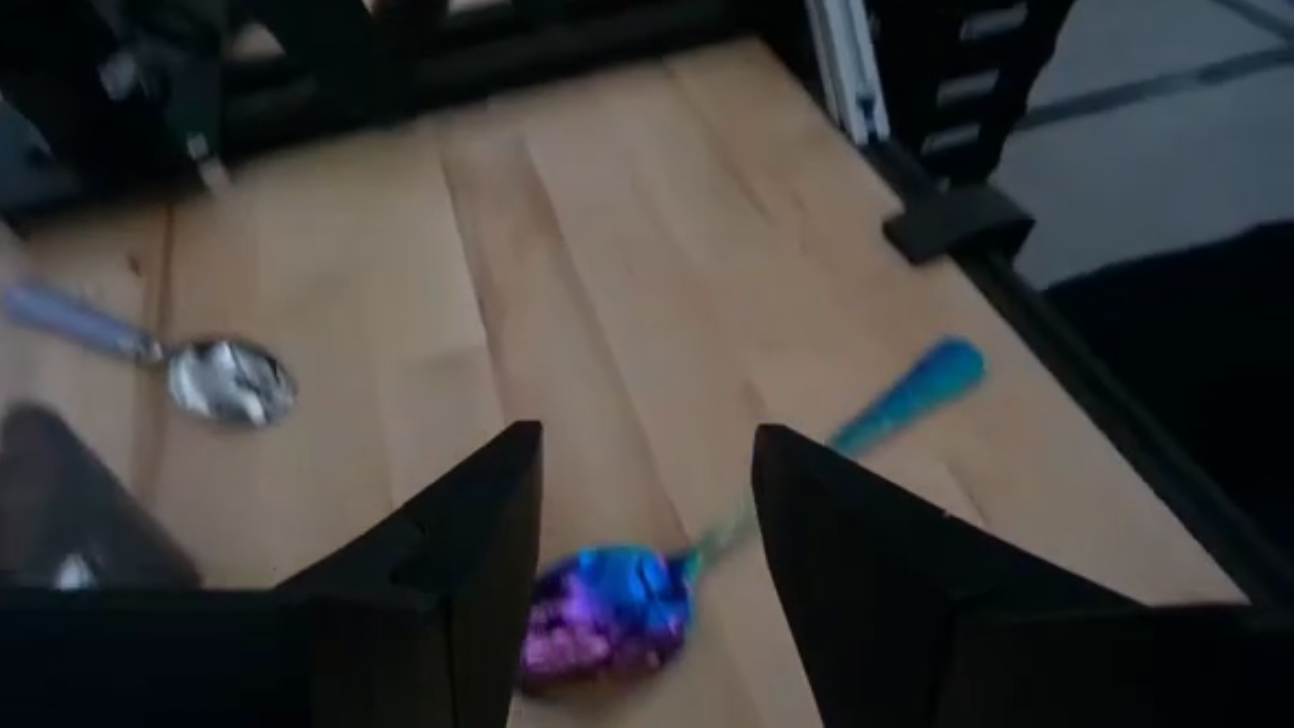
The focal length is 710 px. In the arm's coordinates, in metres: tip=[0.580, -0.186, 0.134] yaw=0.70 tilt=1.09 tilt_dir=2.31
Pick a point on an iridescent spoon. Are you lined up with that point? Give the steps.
Iridescent spoon: pixel (615, 595)
Spot straight below the gripper: (669, 701)
Offset right in the image: about -0.014 m
Offset up in the image: about 0.022 m
Image right, in the arm's axes = (cos(yaw), sin(yaw)) = (cos(0.70), sin(0.70)) = (0.765, 0.644)
Image up, in the arm's axes = (-sin(yaw), cos(yaw)) = (-0.644, 0.765)
Move = offset right * image right + offset up * image up = -0.014 * (0.765, 0.644) + 0.022 * (-0.644, 0.765) = (-0.025, 0.008) m
Target = tip + move = (0.580, -0.186) + (-0.025, 0.008) = (0.555, -0.178) m
Length of the move = sqrt((-0.025)^2 + 0.008^2) = 0.026 m
Lined up (within 0.02 m)? 0.026 >= 0.02, so no
